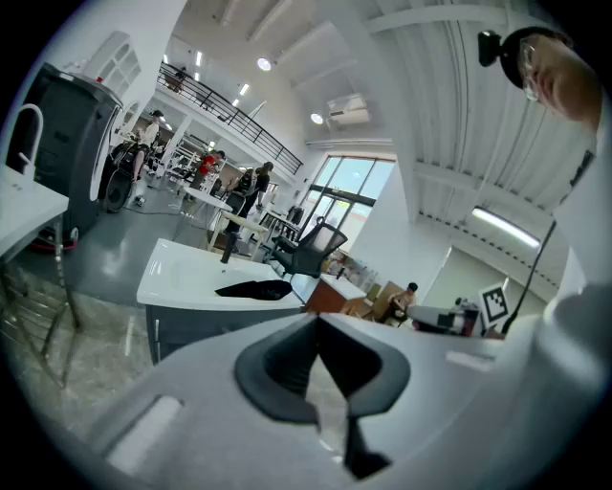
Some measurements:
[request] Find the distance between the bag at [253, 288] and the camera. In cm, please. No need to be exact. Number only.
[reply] 68
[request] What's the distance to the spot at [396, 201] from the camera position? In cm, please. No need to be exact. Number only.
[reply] 420
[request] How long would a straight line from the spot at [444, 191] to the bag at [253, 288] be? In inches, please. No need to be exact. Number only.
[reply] 138
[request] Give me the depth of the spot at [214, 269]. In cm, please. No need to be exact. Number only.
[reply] 71
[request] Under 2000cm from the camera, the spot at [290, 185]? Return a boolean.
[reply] true
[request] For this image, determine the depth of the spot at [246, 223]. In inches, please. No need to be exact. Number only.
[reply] 42
